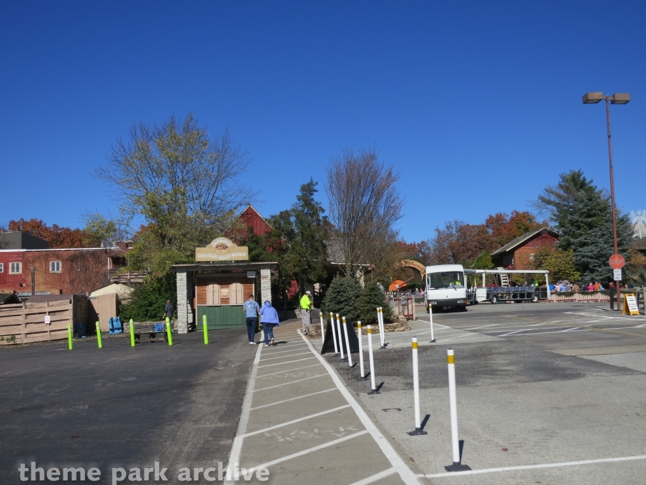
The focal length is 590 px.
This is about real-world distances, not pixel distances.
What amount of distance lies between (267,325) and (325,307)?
13.7 ft

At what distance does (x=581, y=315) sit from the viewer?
1022 inches

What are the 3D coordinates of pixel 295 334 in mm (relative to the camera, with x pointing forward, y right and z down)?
(23741, -1093, 3711)

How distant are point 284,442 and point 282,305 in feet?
103

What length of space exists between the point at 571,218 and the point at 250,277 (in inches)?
1405

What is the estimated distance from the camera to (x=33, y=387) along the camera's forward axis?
42.1ft

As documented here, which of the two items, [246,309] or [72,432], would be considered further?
[246,309]

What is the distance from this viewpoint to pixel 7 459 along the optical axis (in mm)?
6940

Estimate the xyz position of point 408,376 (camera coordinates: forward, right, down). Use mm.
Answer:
(11693, 1705, 2660)

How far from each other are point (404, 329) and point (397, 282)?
26175 millimetres

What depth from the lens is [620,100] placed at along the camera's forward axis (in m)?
25.7

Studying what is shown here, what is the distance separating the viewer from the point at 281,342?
67.7ft

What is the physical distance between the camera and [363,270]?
125 feet

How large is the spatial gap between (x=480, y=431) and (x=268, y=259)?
29380mm

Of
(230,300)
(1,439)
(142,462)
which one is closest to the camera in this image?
(142,462)

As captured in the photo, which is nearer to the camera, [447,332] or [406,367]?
[406,367]

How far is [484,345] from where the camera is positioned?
1614 cm

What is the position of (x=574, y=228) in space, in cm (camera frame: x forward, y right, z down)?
(5231, 2232, -122)

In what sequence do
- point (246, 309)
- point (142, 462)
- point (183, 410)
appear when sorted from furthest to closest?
point (246, 309), point (183, 410), point (142, 462)

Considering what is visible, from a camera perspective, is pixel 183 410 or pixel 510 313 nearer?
pixel 183 410

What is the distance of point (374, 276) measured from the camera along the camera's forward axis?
133ft

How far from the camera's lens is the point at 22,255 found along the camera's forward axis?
192 feet

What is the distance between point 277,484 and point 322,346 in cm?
1022
